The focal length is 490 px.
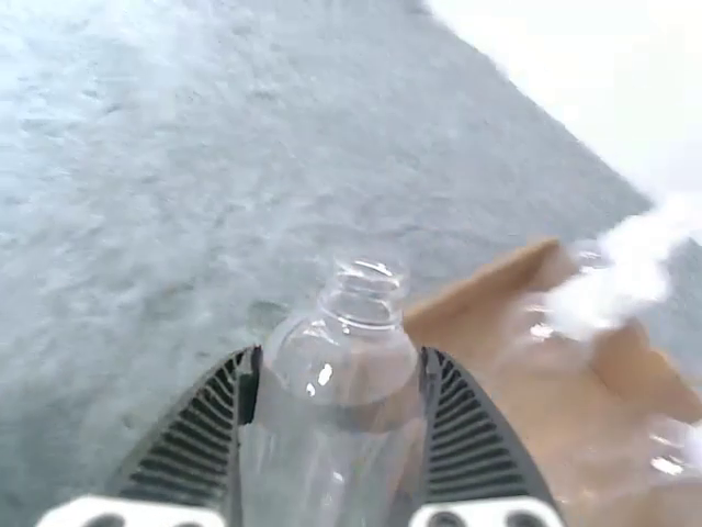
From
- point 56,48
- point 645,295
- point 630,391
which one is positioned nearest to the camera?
point 645,295

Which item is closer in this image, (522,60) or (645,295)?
(645,295)

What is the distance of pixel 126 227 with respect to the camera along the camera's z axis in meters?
0.305

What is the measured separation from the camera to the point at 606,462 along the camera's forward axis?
304mm

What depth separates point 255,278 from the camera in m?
0.308

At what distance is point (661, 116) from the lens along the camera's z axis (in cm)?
43.9

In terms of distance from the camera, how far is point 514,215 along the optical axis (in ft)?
1.340

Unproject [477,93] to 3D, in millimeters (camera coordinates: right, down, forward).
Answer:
(116, -169, 493)

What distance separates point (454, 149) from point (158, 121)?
241mm

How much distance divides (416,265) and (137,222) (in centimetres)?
18.5

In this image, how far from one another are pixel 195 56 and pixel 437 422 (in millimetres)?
402

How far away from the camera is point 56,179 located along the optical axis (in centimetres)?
31.2

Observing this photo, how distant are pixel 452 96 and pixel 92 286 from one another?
14.06 inches

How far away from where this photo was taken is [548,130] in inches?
19.35

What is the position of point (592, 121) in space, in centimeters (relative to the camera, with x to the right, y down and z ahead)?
(22.6, -13.9, 48.5)

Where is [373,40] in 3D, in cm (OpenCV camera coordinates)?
(1.2, -22.4, 49.7)

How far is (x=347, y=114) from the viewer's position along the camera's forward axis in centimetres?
42.2

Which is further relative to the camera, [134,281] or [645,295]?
[134,281]

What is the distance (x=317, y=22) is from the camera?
488 mm

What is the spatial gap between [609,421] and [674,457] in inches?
1.57

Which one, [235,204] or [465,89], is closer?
[235,204]

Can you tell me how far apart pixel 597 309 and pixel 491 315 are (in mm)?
149

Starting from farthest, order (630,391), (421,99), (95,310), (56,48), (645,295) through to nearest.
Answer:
(421,99)
(56,48)
(630,391)
(95,310)
(645,295)
